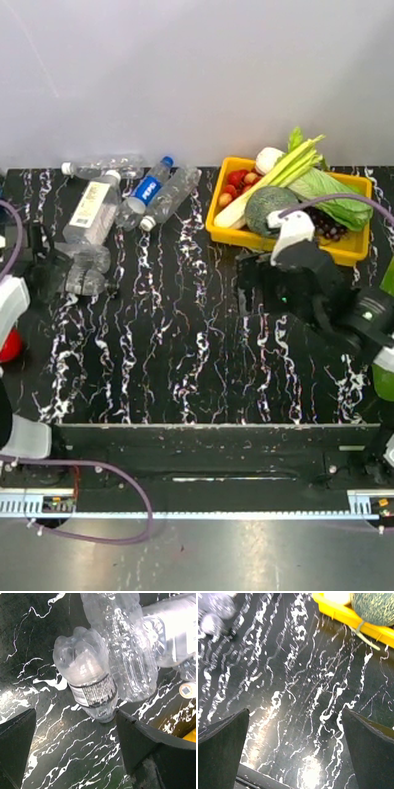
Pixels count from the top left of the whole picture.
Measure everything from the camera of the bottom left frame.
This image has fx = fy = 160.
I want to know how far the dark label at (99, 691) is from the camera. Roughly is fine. 19 cm
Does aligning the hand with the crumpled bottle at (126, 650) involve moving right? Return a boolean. true
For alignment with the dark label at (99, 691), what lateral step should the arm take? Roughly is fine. 3 cm to the right
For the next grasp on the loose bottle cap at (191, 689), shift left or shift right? right
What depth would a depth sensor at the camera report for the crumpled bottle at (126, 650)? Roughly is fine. 19 cm
